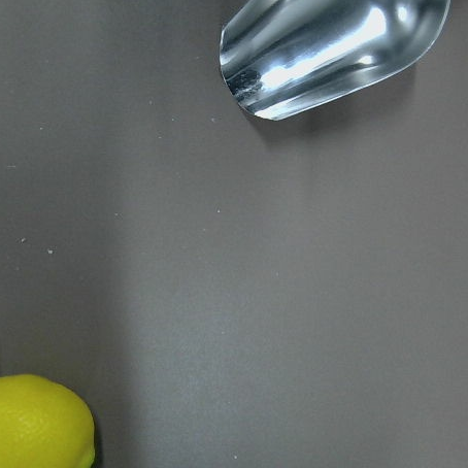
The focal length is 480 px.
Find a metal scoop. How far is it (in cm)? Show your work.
Location: (316, 37)
Endpoints: (221, 46), (430, 46)
Size in pixels = 430 - 221 = 209 px
Actual size ≈ 13.1 cm
Distance = focal length · actual size / size in pixels = 480 · 13.1 / 209 = 30.1 cm
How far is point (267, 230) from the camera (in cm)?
33.6
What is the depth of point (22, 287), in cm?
32.6
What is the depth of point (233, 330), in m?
0.34
